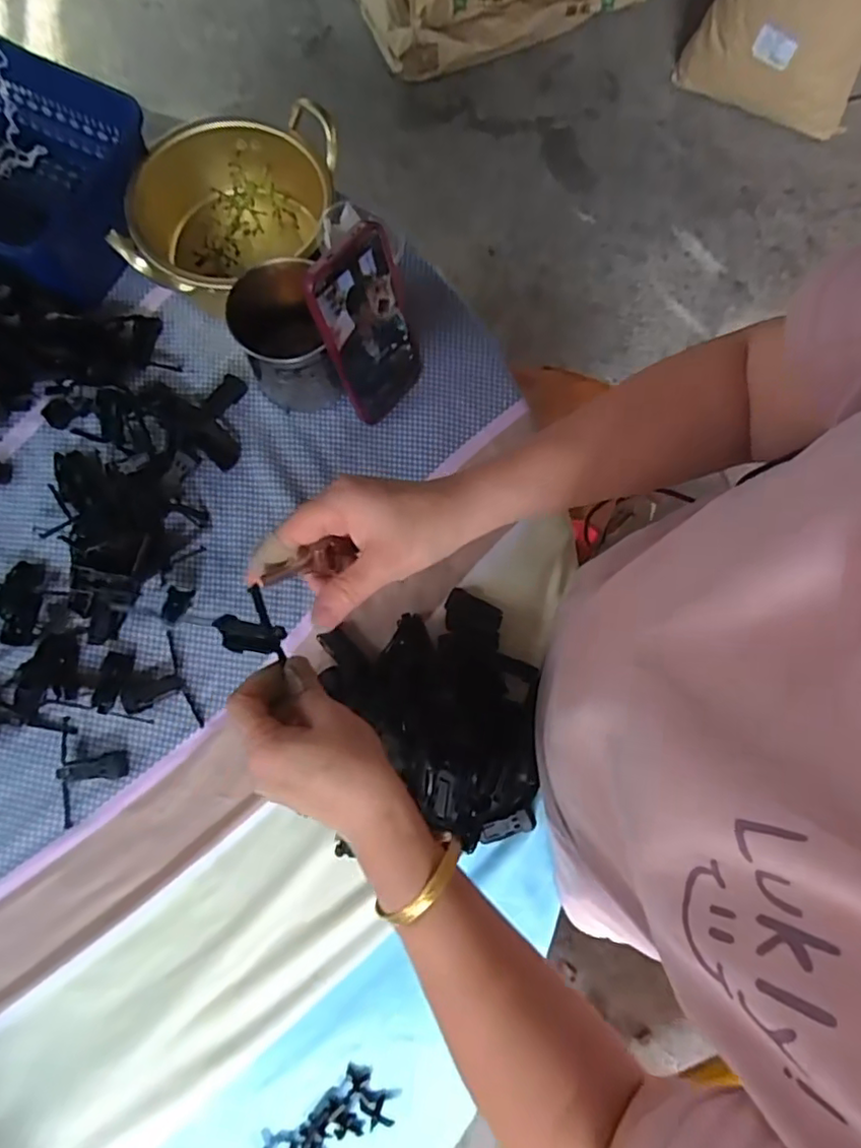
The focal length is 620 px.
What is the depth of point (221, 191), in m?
0.510
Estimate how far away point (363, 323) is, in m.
0.491
